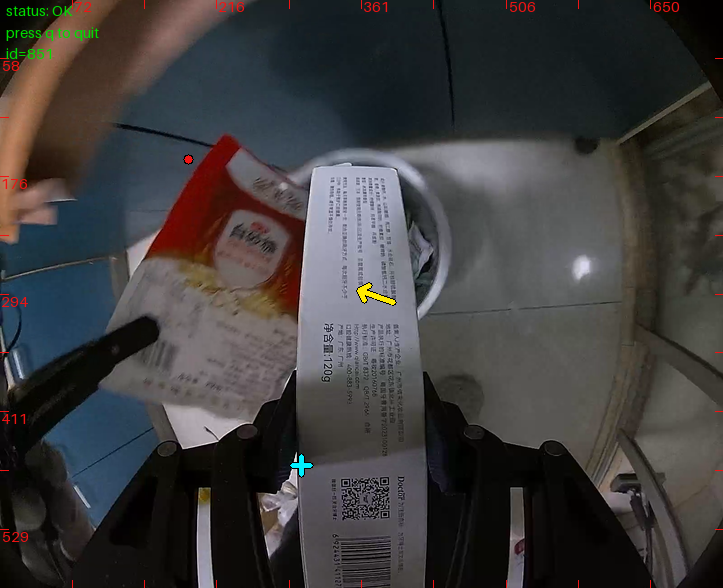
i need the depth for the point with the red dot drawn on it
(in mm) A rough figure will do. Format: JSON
{"answer_mm": 343}
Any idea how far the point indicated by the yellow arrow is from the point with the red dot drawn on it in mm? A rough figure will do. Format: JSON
{"answer_mm": 445}
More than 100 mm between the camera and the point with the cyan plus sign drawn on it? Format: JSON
{"answer": false}
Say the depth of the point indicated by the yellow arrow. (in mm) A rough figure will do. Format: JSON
{"answer_mm": 104}
